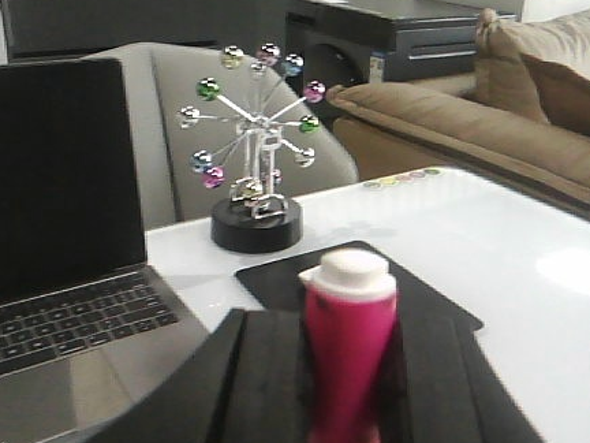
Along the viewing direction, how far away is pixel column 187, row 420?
approx. 8.2 centimetres

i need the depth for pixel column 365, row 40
approx. 203.7 centimetres

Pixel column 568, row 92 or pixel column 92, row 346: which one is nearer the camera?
pixel column 92, row 346

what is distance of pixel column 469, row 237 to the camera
approx. 78.6 centimetres

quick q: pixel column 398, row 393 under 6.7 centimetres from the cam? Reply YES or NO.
NO

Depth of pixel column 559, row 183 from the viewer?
approx. 131.2 centimetres

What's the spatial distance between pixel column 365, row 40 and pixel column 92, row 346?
approx. 165.5 centimetres

